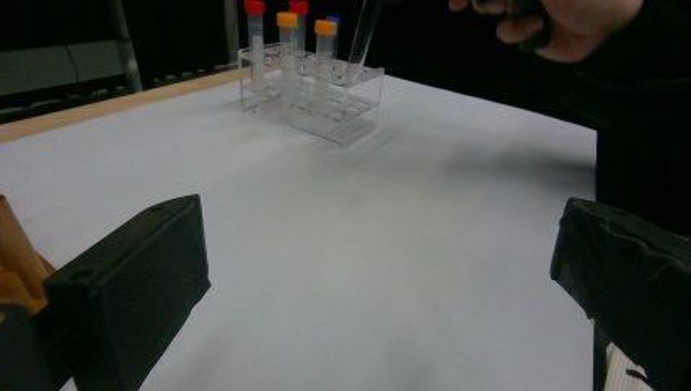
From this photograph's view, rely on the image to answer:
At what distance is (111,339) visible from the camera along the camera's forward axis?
57 millimetres

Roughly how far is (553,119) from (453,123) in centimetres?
17.6

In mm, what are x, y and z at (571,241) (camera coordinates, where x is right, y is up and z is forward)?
(53, -11, 82)

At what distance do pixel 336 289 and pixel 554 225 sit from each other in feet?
0.687

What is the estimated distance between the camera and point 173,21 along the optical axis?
2.117m

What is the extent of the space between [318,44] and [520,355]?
12.52 inches

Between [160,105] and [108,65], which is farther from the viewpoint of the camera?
[108,65]

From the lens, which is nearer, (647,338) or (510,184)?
(647,338)

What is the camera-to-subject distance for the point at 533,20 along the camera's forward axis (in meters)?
0.277

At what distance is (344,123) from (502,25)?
17.1 centimetres

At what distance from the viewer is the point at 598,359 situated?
7.86 inches

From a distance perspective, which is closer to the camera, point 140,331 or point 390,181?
point 140,331

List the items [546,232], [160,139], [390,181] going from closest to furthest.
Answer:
[546,232]
[390,181]
[160,139]

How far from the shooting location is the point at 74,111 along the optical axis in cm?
44.6

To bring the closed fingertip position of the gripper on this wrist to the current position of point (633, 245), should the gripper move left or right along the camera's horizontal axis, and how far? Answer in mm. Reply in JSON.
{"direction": "right", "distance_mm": 44}

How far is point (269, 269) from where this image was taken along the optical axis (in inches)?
9.17

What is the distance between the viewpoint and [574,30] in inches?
10.60

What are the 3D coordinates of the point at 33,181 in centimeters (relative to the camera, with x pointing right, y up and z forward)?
(-25.4, 1.1, 28.6)

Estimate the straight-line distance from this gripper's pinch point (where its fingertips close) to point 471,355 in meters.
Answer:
0.131

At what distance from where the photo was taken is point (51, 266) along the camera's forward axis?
0.661ft

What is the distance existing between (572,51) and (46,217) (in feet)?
1.380

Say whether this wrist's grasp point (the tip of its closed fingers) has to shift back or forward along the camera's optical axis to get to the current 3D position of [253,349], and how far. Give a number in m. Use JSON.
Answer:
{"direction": "forward", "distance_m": 0.072}

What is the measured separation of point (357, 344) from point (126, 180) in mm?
241

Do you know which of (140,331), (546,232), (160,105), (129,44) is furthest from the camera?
(129,44)

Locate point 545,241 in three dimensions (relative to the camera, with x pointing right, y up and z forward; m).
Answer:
(0.164, -0.038, 0.287)

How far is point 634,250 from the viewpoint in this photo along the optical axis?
6.6 centimetres

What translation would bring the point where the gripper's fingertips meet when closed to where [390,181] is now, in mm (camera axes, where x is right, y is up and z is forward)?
(34, 20, 231)
